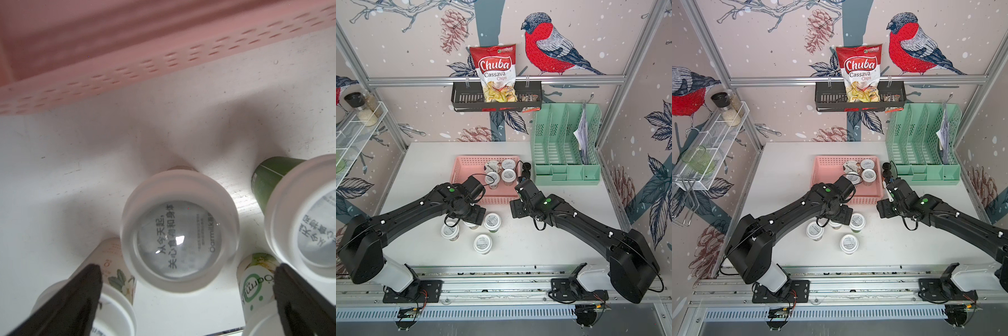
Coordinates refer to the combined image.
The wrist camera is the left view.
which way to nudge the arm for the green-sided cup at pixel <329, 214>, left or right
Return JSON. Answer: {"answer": "right"}
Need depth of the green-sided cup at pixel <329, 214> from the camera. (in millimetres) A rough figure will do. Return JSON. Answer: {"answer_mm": 106}
